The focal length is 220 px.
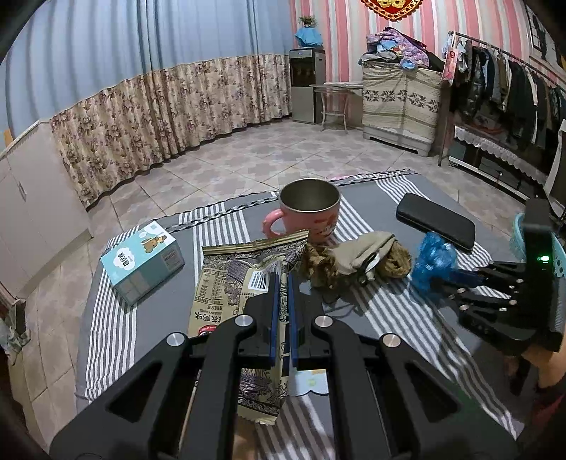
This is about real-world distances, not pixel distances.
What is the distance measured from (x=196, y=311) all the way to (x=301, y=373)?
0.115 metres

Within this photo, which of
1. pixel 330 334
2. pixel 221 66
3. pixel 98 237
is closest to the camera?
pixel 330 334

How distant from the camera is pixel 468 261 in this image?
0.804 ft

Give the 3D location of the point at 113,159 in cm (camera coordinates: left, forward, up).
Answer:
(156.2, 150.7, 60.8)

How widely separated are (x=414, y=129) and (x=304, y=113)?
146.2 cm

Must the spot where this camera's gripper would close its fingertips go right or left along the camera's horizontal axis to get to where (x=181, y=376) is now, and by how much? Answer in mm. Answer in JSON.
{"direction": "left", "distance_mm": 30}

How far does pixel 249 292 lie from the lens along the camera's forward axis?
13.6 centimetres

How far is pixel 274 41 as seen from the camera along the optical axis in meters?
2.073

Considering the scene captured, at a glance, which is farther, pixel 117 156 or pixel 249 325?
pixel 117 156

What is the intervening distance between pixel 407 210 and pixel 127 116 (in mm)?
2175

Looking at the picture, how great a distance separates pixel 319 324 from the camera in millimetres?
70

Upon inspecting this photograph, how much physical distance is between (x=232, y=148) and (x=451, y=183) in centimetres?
203.5

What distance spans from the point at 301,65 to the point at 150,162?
211.1cm

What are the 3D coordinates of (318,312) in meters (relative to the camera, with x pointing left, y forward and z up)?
(-0.014, 0.081, -0.035)

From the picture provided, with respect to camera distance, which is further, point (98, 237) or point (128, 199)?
point (128, 199)

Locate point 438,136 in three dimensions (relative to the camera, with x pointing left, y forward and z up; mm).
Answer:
(-1600, 1682, 913)

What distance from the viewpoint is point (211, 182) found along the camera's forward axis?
4.982ft

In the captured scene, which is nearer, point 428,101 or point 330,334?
point 330,334

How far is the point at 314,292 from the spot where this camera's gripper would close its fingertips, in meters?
0.127

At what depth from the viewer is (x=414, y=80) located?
136.9 centimetres

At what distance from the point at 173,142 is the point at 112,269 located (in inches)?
83.99

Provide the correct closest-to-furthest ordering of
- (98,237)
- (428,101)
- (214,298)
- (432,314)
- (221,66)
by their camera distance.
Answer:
1. (214,298)
2. (432,314)
3. (98,237)
4. (428,101)
5. (221,66)

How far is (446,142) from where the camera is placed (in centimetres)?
166.9

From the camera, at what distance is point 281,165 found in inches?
64.38

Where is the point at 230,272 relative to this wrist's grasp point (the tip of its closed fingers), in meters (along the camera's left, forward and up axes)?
(0.037, 0.019, 0.001)

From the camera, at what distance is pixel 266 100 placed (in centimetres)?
248.5

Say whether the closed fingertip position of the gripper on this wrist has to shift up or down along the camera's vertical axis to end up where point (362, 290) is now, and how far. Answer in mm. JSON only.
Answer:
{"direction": "down", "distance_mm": 42}
